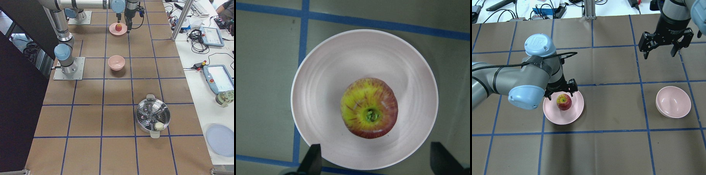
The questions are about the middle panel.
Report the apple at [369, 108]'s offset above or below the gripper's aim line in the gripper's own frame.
up by 2.6 cm

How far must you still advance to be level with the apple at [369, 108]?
4.0 cm

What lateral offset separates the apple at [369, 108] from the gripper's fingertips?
left by 0.2 cm

